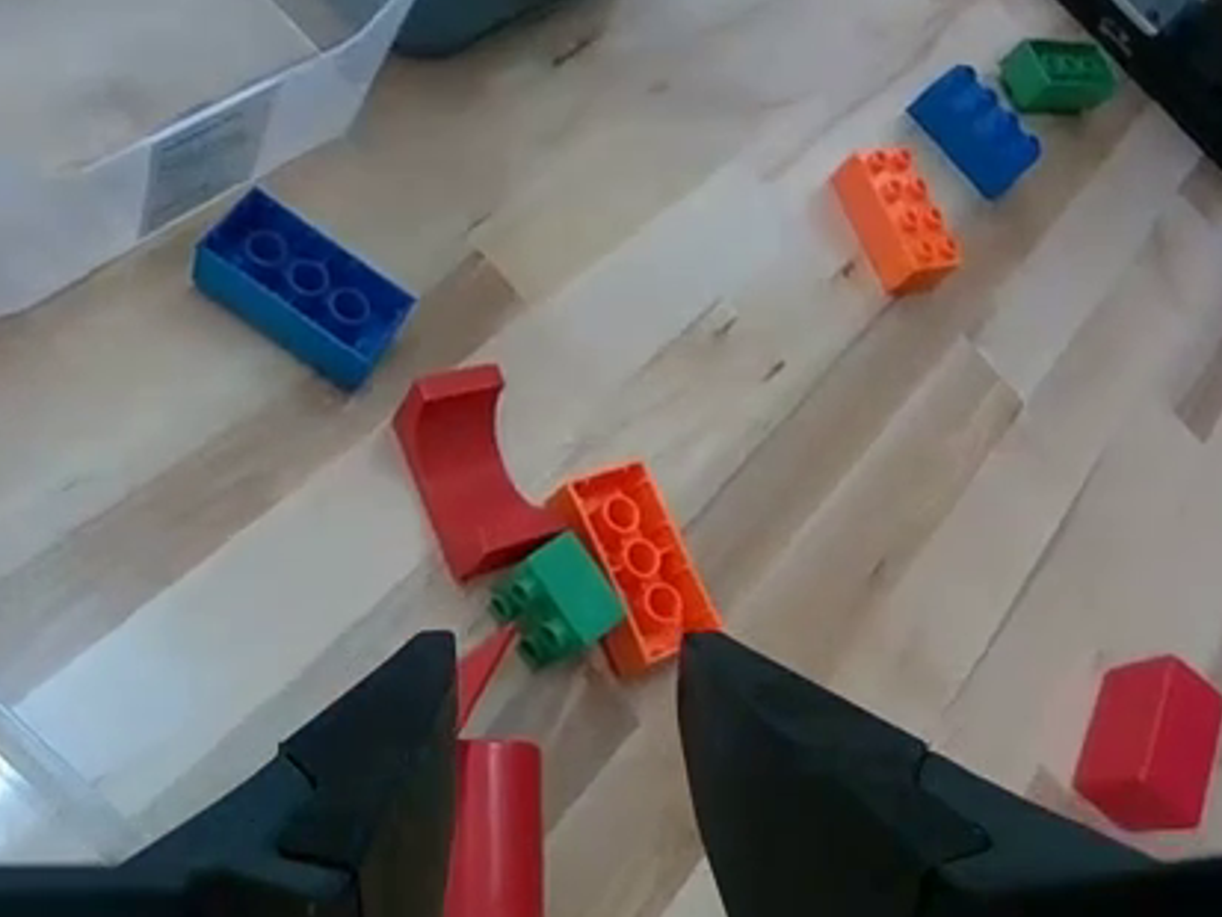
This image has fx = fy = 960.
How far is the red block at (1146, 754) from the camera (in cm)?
37.2
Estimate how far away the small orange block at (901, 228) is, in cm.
44.7
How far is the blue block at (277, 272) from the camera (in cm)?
30.8
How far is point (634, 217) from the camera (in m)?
0.401
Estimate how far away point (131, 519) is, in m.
0.285
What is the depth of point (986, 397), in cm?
43.8
